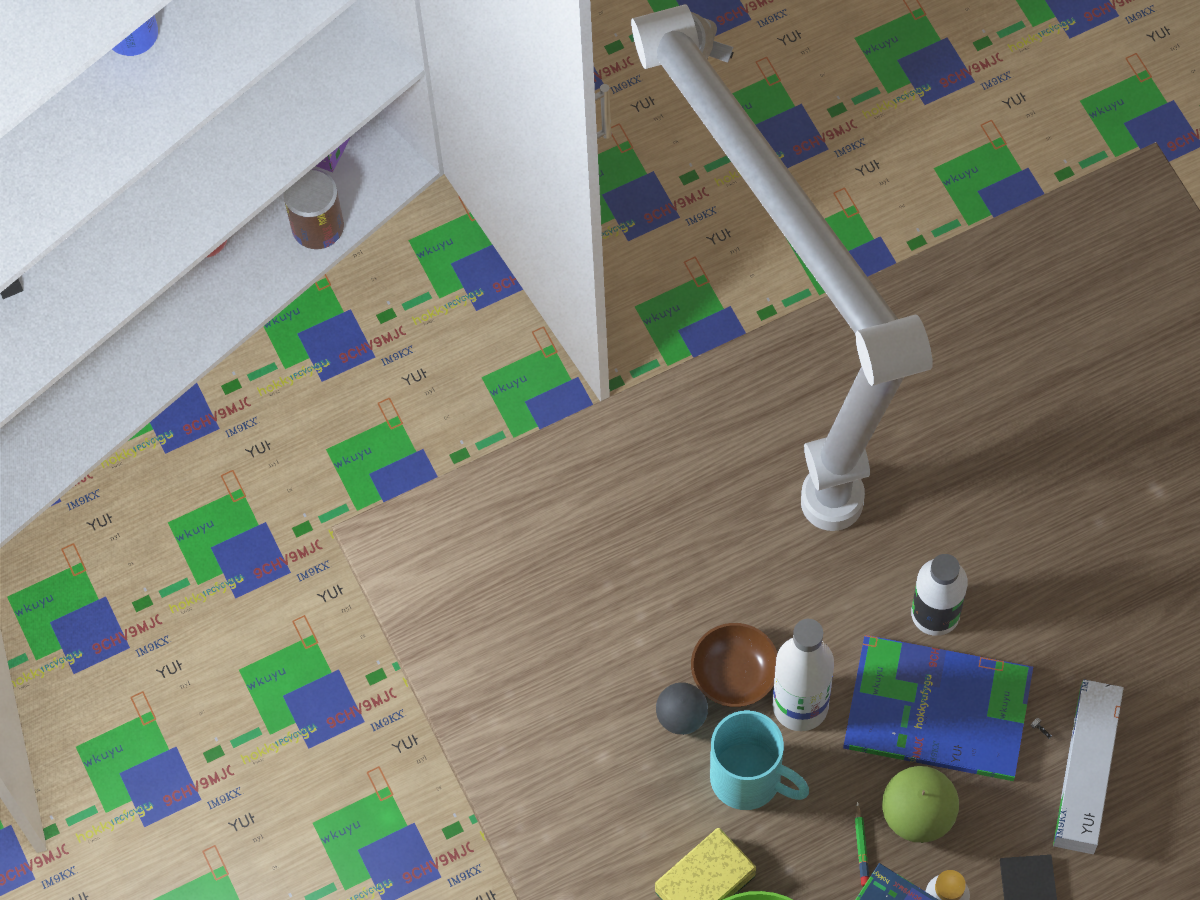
Query: Find the distance between the surface at (931, 333) and the camera. Report lengths in m. Roughly is fine.
Result: Approximately 3.7 metres.
Query: Is the gap between the camera and the bottle @ (939, 595) smaller than 1.8 metres? Write 1 for yes and 0 for no.
Result: 0
Query: How far away does the surface at (861, 220) sit from the point where this was shot in m? Roughly is fine.
Result: About 4.6 metres.
Query: Estimate depth: the surface at (682, 214). Report lengths in m. Roughly is fine.
Result: Estimated at 4.6 metres.
Query: how about the surface at (990, 591), is it farther than 8 metres from the camera
Write 1 for yes and 0 for no.
Result: 0
Query: Would you say the ball @ (681, 708) or the surface at (897, 366) is farther from the camera?
Result: I think the ball @ (681, 708).
